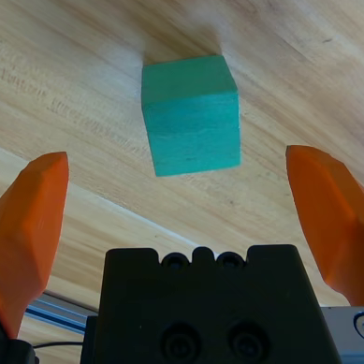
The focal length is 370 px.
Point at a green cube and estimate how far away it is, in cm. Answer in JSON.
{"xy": [191, 115], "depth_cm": 15.5}
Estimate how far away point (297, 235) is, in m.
0.259
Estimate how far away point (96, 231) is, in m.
0.253
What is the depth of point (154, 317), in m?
0.065
